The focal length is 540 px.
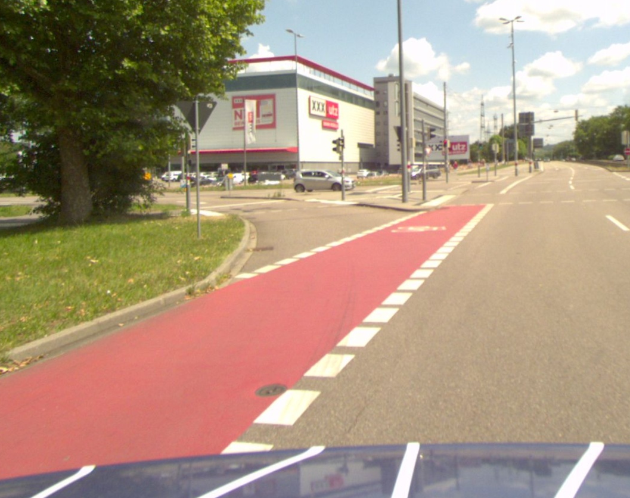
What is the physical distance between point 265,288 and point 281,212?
48.1ft

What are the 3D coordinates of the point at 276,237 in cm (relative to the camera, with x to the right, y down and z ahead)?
(-86, -35, 1438)

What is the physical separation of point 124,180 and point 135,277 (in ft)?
31.6

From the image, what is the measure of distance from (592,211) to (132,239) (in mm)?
12313

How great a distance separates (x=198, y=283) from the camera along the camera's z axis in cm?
837

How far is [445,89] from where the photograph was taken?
219 feet

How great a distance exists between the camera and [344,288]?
25.3ft

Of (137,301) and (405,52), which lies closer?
(137,301)

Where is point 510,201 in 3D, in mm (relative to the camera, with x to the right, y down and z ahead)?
(7666, -1809, 20091)

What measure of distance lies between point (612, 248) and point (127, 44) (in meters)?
13.5

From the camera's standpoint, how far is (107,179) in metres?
17.0

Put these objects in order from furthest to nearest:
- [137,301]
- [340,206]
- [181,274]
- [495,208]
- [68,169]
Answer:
[340,206]
[495,208]
[68,169]
[181,274]
[137,301]

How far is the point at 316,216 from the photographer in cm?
2007

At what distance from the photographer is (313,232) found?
15032 mm

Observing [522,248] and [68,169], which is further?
[68,169]

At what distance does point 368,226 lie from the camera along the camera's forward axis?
50.7 ft

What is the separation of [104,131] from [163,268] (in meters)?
8.71

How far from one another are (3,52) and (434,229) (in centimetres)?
1187

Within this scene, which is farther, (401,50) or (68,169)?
(401,50)

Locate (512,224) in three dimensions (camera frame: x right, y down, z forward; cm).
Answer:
(511, -61, 1335)

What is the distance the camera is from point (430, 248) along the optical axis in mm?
10480

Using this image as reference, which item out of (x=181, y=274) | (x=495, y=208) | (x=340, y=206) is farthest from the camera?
(x=340, y=206)

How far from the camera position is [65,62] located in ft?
52.8
